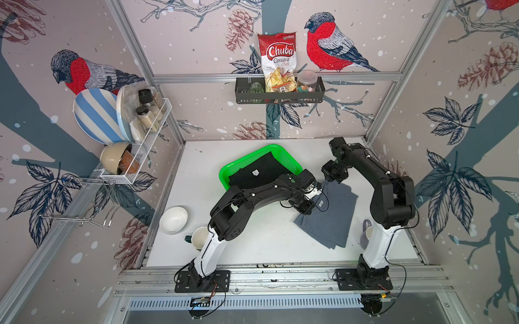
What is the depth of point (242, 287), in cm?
73.6
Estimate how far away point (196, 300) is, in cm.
71.5
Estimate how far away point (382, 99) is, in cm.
109.1
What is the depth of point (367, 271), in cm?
65.1
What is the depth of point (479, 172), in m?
0.633
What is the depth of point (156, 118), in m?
0.813
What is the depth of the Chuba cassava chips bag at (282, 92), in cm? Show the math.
True span ≈ 14.3 cm
Edge pixels: (266, 92), (297, 92)
Span in the image = 297 - 266 = 31 px
Focal length ≈ 200 px
Depth = focal length · true span / span in the image = 200 · 14.3 / 31 = 92.3 cm
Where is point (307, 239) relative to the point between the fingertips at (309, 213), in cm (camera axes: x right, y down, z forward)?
-1.5, 10.4, -2.1
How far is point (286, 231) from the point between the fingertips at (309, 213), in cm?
13.1
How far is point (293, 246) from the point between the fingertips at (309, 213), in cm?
15.4
